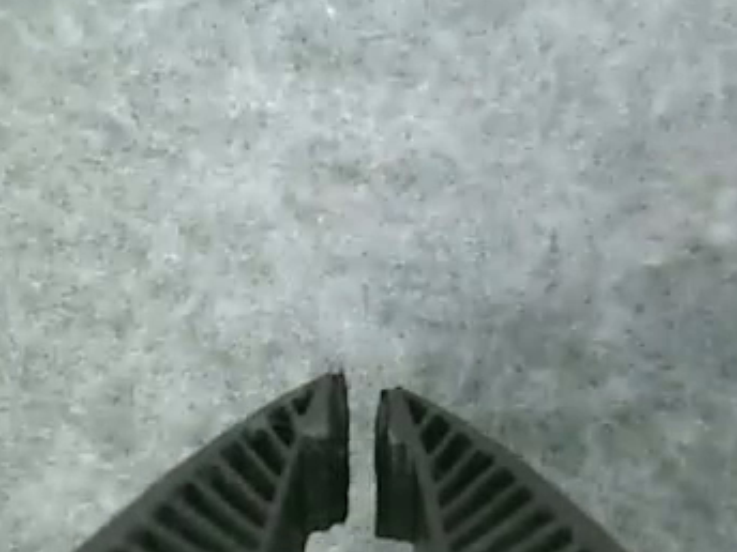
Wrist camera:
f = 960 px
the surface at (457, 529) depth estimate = 103 millimeters
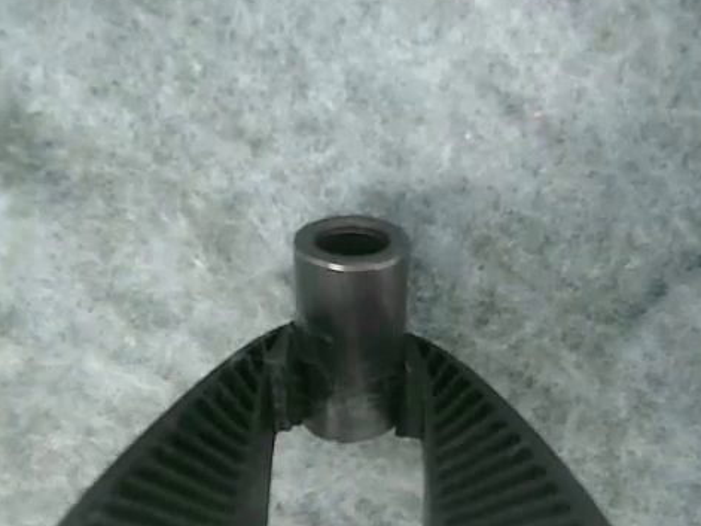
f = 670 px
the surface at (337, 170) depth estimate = 124 millimeters
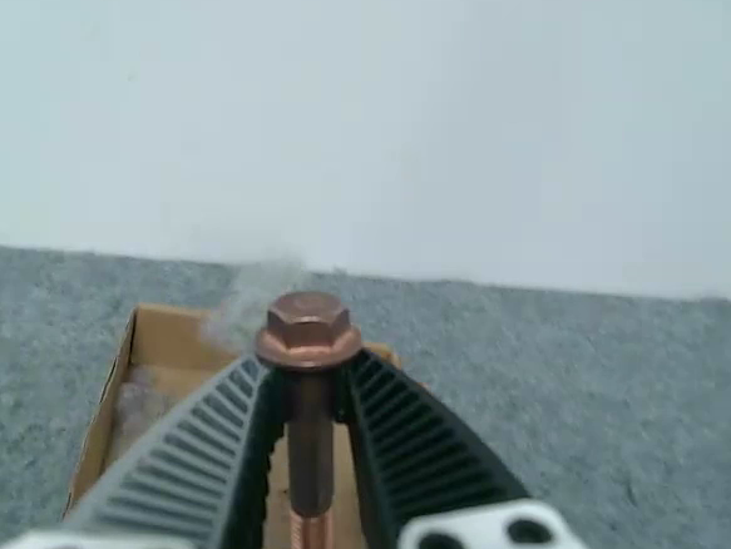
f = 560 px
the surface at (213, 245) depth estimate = 421 millimeters
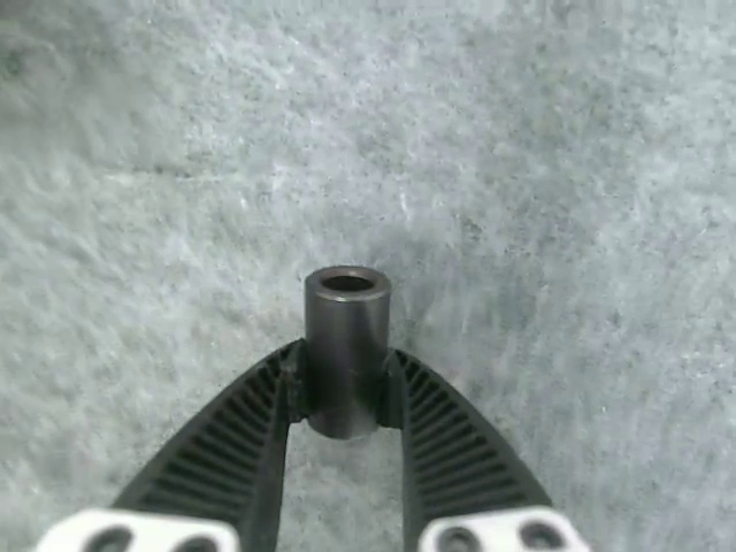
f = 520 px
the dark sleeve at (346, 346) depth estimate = 114 millimeters
